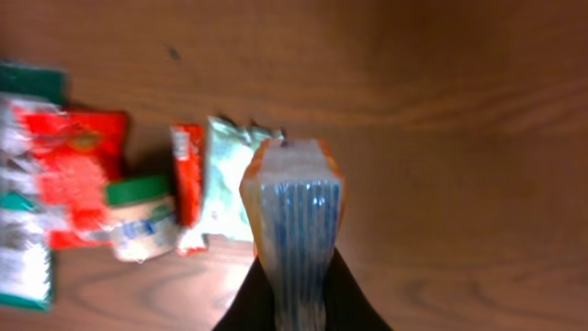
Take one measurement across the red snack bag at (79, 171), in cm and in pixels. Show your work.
True span ~ 15.7 cm
Opposite edges: (74, 110), (87, 245)
Span in pixels = sqrt((87 - 74)**2 + (245 - 110)**2) = 136 px
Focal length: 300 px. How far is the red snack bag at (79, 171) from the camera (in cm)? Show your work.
Distance = focal length * true span / span in pixels = 300 * 15.7 / 136 = 34.6 cm
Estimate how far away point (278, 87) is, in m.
0.34
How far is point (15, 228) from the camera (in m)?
0.35
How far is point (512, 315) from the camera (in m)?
0.36
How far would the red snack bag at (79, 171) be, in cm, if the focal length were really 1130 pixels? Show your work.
Distance = focal length * true span / span in pixels = 1130 * 15.7 / 136 = 130.4 cm
